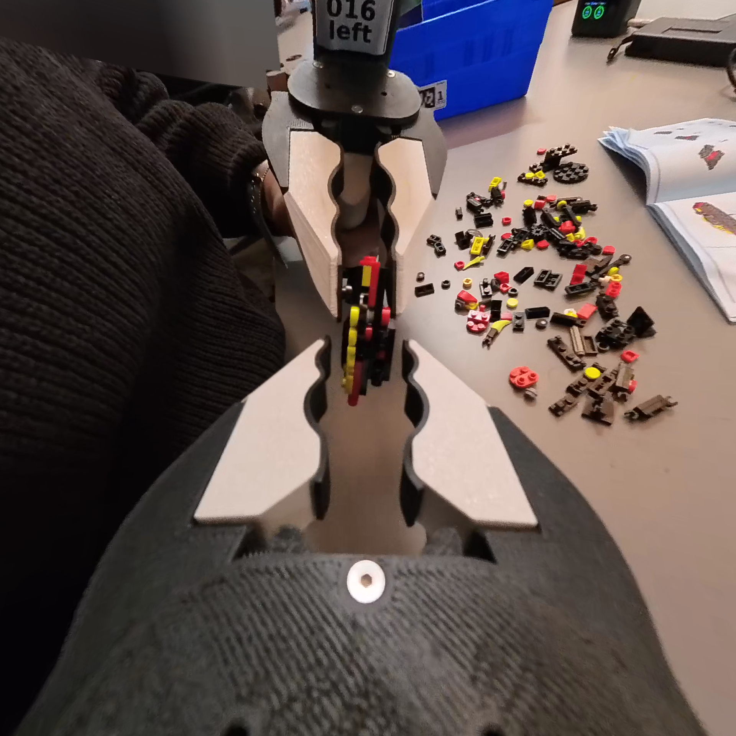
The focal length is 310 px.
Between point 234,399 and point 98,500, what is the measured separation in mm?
84

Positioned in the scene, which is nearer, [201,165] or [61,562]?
[61,562]

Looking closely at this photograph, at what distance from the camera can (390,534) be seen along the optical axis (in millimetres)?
181

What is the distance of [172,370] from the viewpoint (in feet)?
0.577

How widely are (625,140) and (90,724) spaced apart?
479 millimetres

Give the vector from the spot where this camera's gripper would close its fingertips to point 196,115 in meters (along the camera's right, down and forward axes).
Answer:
(-0.141, -0.194, 0.102)

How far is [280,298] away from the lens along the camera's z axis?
0.310 m

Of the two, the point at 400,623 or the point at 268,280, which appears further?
the point at 268,280

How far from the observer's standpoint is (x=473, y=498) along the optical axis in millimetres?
67

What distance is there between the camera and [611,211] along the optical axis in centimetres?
28.0

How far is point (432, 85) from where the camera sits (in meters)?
0.400

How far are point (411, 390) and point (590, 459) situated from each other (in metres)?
0.145

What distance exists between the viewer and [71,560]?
0.416 feet

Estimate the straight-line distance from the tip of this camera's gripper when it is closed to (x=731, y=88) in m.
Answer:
0.530

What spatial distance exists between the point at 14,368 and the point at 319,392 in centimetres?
9.7

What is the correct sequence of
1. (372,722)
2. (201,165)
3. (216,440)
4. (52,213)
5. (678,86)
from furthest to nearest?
(678,86), (201,165), (52,213), (216,440), (372,722)

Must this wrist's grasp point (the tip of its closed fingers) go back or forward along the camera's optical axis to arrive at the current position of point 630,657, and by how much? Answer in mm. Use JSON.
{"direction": "back", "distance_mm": 107}

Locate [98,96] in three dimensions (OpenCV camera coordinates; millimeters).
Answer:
(-148, -149, 169)

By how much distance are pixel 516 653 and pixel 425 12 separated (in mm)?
742

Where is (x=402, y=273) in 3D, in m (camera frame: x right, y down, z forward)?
(0.015, -0.040, 0.131)

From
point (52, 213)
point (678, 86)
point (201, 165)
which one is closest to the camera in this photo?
point (52, 213)

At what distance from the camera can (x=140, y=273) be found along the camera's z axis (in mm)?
147

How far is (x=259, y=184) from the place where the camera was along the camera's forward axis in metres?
0.262

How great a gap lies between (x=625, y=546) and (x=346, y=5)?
304 mm

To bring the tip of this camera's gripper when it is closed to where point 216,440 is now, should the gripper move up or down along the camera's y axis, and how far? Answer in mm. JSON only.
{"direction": "down", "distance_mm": 33}

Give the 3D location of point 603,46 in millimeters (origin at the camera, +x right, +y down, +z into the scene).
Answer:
(347, -474, 456)

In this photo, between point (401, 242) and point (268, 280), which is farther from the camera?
point (268, 280)
